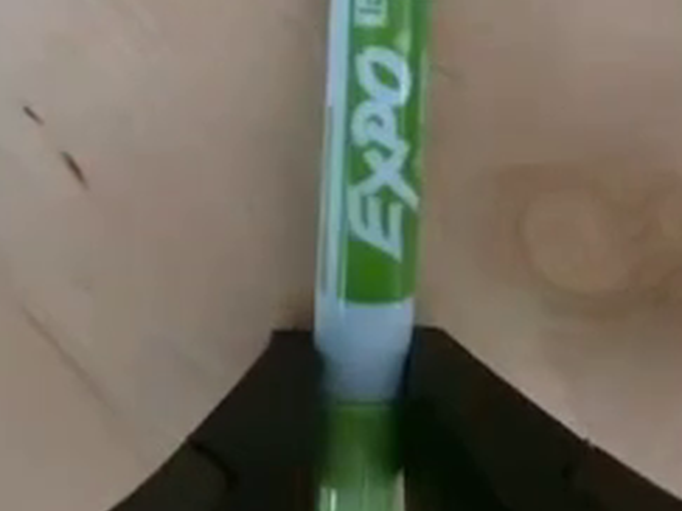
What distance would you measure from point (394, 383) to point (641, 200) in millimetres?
35

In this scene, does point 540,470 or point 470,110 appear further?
point 470,110

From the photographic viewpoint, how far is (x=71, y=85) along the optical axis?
98 mm

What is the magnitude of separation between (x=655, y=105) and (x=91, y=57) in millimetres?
62

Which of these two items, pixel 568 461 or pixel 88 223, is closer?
pixel 568 461

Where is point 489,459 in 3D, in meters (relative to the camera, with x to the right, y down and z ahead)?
(0.012, 0.016, 0.074)

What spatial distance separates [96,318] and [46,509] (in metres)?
0.026

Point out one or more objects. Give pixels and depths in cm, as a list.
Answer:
- white barrel (374, 124): 9.6 cm

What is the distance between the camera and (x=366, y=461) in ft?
0.337

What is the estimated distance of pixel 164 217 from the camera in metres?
0.102

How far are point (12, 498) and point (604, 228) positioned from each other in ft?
0.257

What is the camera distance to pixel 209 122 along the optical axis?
0.100m

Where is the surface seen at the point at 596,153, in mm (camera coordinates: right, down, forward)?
(28, -12, 103)

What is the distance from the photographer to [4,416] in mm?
108

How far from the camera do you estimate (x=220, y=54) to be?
3.85 inches

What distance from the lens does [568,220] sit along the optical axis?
0.105 m

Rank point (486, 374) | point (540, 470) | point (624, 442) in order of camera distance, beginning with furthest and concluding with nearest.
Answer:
point (624, 442), point (486, 374), point (540, 470)

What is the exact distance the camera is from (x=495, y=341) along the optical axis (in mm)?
109
